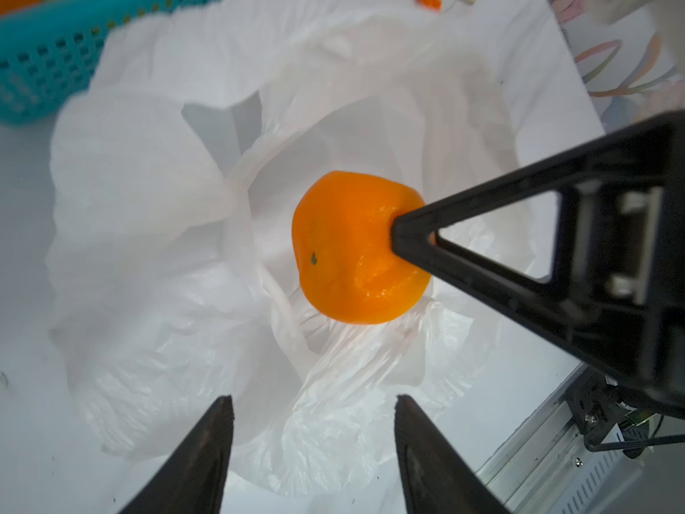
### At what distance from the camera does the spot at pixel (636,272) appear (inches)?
3.4 inches

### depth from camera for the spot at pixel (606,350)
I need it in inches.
3.5 inches

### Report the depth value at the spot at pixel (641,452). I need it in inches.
17.9 inches

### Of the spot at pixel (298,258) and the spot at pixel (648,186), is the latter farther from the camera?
No

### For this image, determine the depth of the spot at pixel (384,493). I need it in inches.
11.1 inches

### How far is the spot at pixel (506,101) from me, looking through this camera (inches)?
17.6 inches

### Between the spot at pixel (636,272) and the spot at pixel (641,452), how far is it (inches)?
21.9 inches

